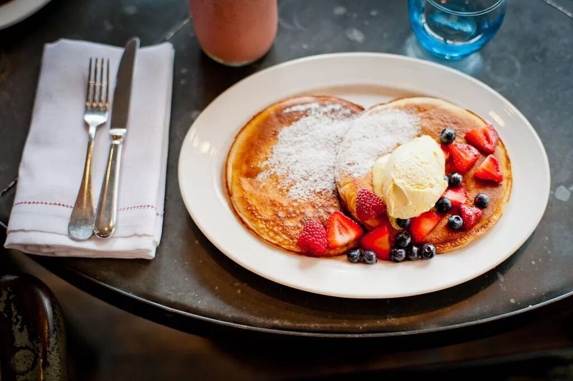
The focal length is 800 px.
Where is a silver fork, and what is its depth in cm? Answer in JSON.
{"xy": [92, 123], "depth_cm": 77.2}
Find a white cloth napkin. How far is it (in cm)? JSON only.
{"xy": [70, 147], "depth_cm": 76.2}
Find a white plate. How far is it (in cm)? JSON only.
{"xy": [362, 90], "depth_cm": 80.0}
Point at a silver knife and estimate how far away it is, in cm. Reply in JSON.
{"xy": [117, 140], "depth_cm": 76.2}
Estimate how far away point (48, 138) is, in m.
0.765
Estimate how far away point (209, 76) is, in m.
0.831
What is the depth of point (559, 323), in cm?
86.2
